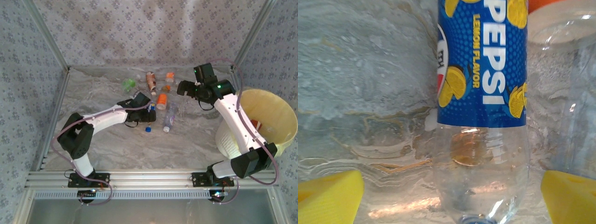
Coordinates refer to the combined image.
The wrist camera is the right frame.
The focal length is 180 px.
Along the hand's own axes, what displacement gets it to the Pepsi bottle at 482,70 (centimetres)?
2 cm to the right, 5 cm up, 2 cm forward.
